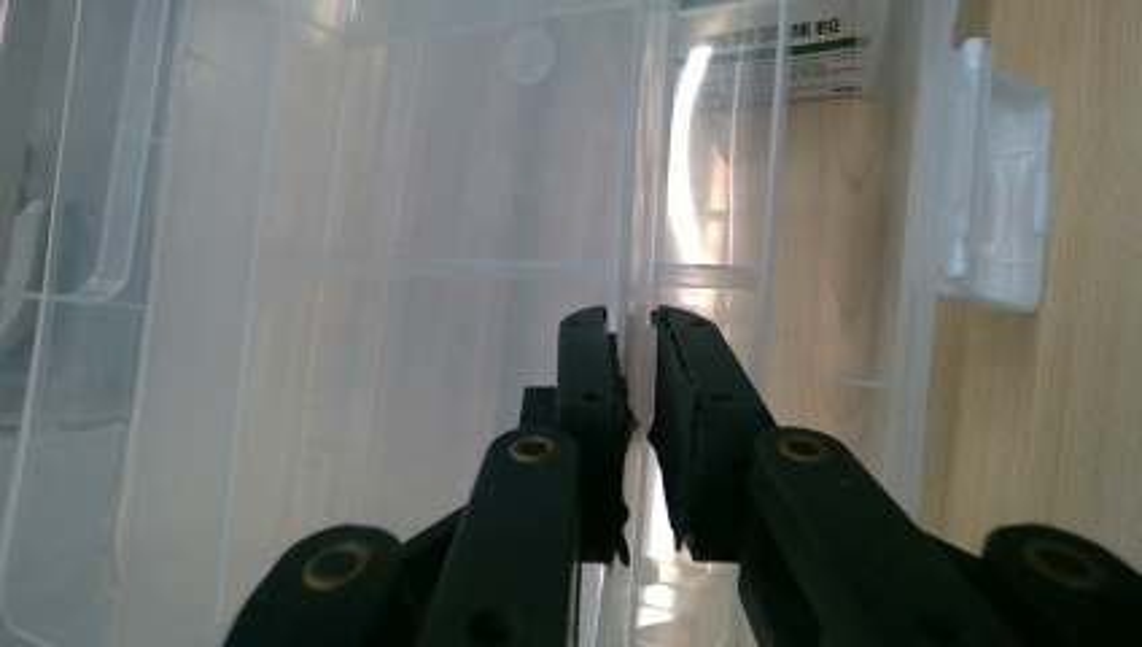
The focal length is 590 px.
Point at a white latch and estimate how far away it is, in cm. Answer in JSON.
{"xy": [981, 114], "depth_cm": 14.8}
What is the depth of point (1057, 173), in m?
0.22
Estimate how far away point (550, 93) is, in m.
0.20
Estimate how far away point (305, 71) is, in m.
0.23
